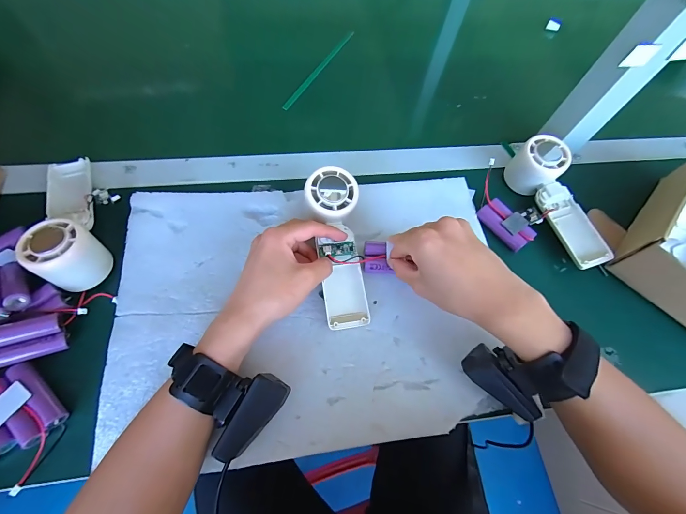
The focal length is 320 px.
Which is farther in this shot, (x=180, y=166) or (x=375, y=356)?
(x=180, y=166)

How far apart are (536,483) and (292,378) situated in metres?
0.995

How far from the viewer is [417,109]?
34.26 inches

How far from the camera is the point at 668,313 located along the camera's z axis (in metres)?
0.369

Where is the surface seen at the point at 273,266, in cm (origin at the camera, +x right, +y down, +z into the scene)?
(-6.0, 0.8, 27.8)

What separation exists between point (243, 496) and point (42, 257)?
0.356 metres

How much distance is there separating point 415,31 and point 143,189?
0.712 m

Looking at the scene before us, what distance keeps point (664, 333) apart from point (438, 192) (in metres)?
0.299

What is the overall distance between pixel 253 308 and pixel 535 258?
1.100 ft

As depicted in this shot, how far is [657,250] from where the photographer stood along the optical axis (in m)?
0.334

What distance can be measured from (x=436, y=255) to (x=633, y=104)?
2.615 ft

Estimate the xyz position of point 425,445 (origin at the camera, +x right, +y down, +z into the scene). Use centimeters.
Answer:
(11.8, 27.0, 45.6)

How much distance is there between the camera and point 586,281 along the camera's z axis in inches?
15.11

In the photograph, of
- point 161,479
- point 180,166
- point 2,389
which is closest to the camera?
point 161,479

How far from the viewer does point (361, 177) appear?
407 millimetres

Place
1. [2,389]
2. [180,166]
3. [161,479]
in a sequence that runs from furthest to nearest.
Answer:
1. [180,166]
2. [2,389]
3. [161,479]

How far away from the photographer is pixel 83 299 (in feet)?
1.051

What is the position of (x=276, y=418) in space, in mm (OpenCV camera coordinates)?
(-59, 144, 284)

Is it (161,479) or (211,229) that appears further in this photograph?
(211,229)

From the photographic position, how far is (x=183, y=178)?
0.389 metres

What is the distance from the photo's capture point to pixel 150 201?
0.362 metres

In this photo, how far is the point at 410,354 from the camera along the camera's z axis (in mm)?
321

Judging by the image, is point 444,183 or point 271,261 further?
point 444,183
